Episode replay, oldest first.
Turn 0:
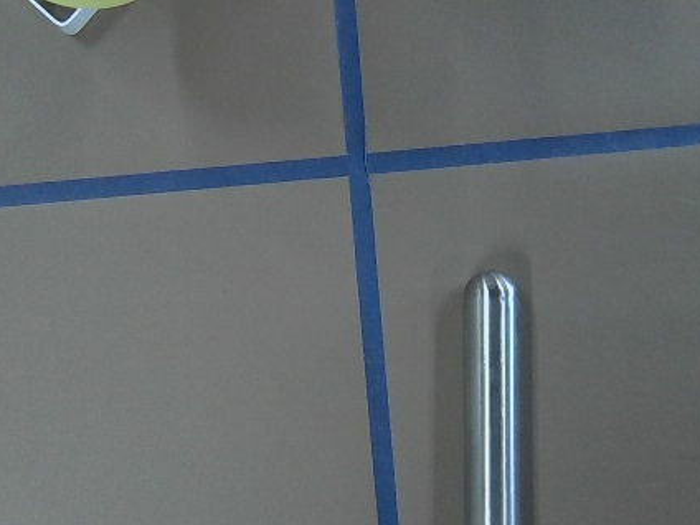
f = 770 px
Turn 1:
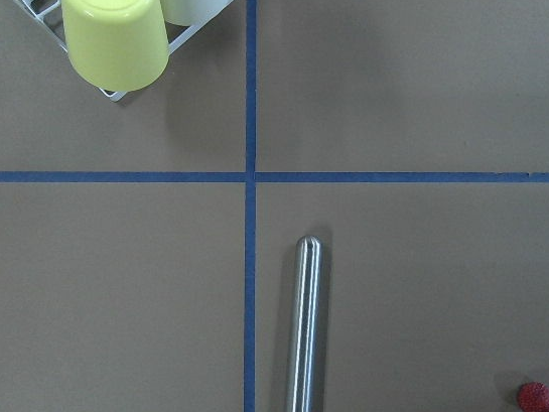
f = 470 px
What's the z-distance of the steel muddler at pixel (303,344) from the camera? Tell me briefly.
16.2 inches or so.
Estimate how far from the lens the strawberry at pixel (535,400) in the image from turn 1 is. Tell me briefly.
I'd say 15.8 inches.
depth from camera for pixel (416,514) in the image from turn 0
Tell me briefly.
The camera is 14.4 inches from pixel (416,514) in the image from turn 0.
